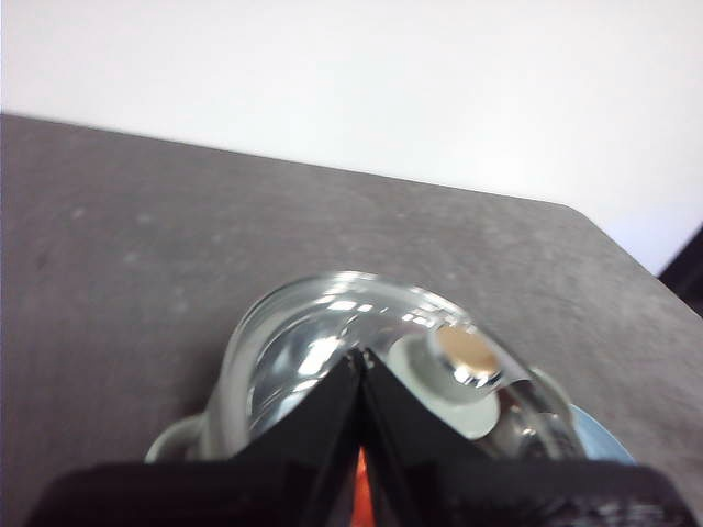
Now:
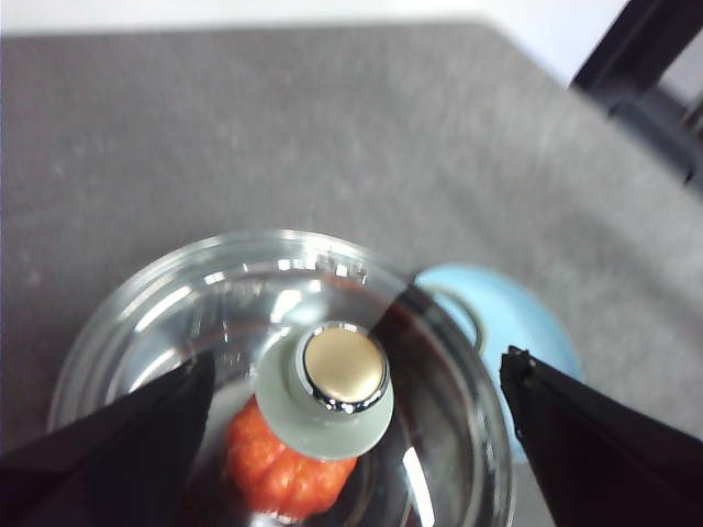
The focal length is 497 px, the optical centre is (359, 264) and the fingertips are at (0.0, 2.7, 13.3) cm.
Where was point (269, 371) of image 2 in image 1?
[401, 356]
